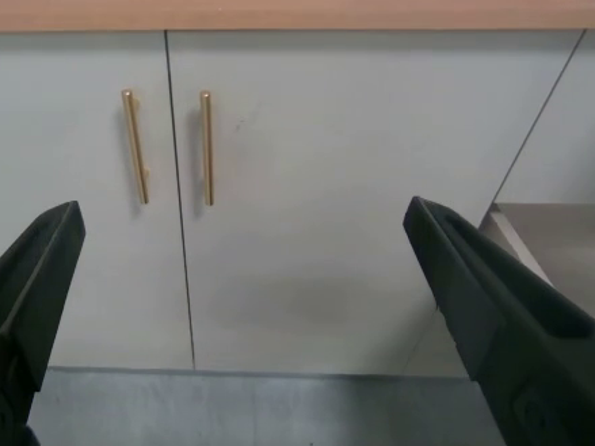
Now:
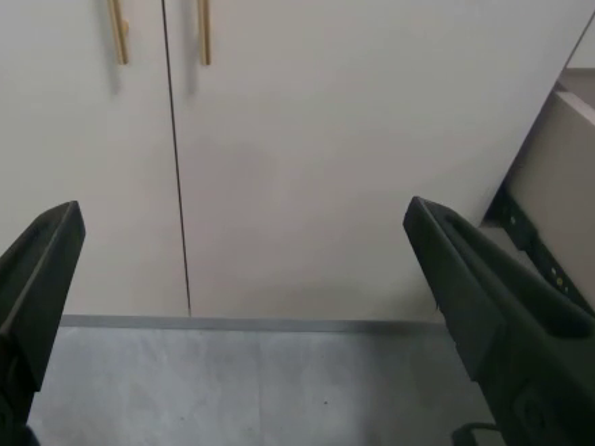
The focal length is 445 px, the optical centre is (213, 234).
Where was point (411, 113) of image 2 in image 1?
[376, 228]
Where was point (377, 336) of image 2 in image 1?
[358, 382]
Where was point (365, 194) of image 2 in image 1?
[341, 282]
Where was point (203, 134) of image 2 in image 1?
[207, 242]
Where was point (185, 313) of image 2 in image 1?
[189, 365]
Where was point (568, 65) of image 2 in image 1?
[500, 197]
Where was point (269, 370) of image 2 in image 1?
[262, 413]
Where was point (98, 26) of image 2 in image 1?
[124, 172]
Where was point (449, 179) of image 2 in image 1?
[410, 272]
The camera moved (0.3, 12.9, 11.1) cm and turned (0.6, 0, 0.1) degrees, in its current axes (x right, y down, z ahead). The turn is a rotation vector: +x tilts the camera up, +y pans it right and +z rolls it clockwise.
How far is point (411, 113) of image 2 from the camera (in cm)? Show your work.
Match in image 1: (376, 228)
Lens distortion: small
With the camera's turn undone = (376, 228) rotated by (-0.6, 0, -0.1) degrees = (376, 232)
Shift in y = 232 − 113 = 119 px
Pixels from centre = 232 − 234 = -2 px
Depth = (focal length × move down − pixels from centre × move ahead) / shift = (445 × 12.9 − (-2) × 11.1) / 119 = (5740.5 − (-22.2)) / 119 = 5762.7 / 119 = 48.4 cm
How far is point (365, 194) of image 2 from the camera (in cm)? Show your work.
Match in image 1: (341, 282)
Lens distortion: small
With the camera's turn undone = (341, 282) rotated by (-0.6, 0, -0.1) degrees = (341, 286)
Shift in y = 286 − 194 = 92 px
Pixels from centre = 286 − 234 = 52 px
Depth = (focal length × move down − pixels from centre × move ahead) / shift = (445 × 12.9 − 52 × 11.1) / 92 = (5740.5 − 577.2) / 92 = 5163.3 / 92 = 56.1 cm
